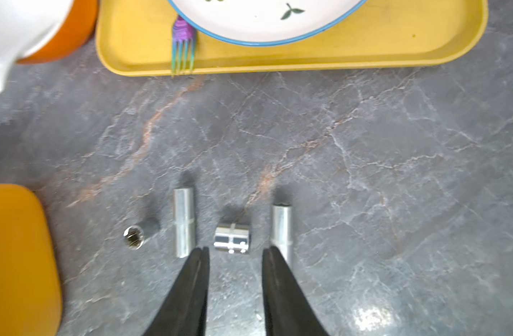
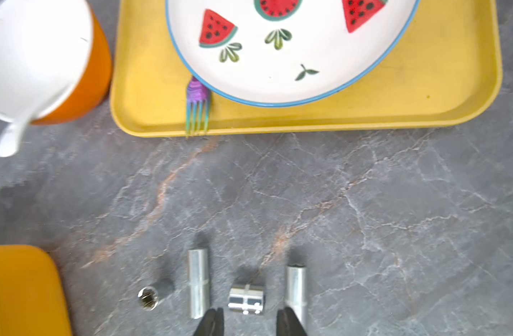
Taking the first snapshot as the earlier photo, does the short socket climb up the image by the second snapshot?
no
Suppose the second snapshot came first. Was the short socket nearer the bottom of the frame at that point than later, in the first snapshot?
yes
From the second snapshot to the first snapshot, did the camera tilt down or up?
down
